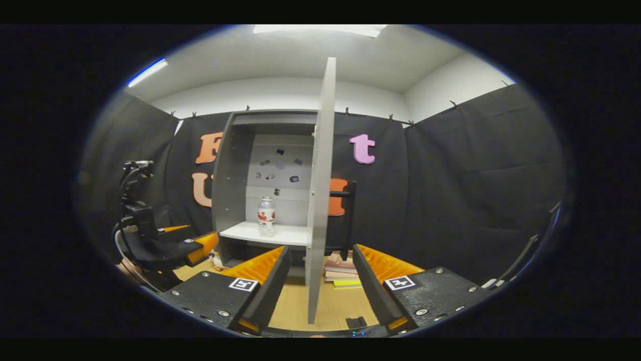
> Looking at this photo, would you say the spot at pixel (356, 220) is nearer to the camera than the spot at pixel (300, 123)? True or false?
False.
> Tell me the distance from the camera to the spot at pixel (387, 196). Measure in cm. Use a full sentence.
The depth at the spot at pixel (387, 196) is 98.6 centimeters.
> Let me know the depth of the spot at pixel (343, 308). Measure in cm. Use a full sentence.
The z-distance from the camera to the spot at pixel (343, 308) is 41.0 centimeters.
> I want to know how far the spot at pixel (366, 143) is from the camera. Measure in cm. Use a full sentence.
The range from the camera to the spot at pixel (366, 143) is 108.1 centimeters.
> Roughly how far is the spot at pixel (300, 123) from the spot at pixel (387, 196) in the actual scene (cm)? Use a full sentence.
The straight-line distance between the spot at pixel (300, 123) and the spot at pixel (387, 196) is 72.5 centimeters.
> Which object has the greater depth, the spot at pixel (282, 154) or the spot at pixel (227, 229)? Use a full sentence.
Comparing the spot at pixel (227, 229) and the spot at pixel (282, 154), the more distant object is the spot at pixel (282, 154).
